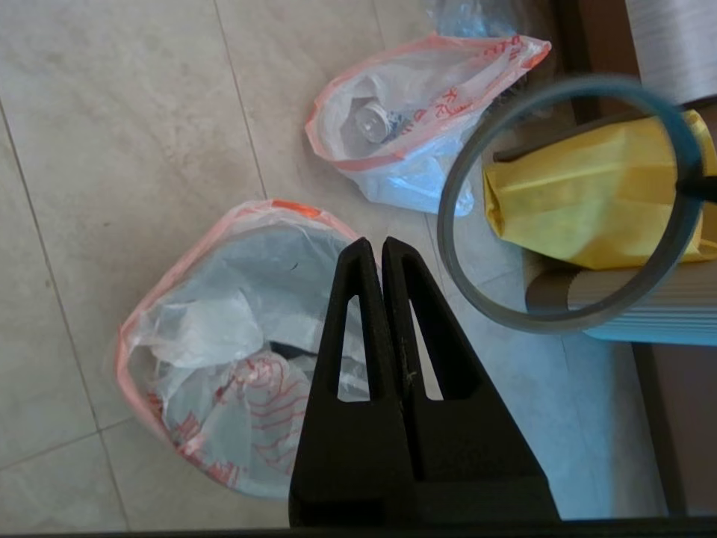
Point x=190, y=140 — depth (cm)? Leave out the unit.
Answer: 69.5
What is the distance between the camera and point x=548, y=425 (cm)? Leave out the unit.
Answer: 103.4
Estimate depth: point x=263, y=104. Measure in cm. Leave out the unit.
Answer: 76.1
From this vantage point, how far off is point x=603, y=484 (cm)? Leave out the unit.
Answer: 112.0
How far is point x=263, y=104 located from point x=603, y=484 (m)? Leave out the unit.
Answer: 1.096
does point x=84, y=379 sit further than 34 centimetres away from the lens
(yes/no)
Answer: yes
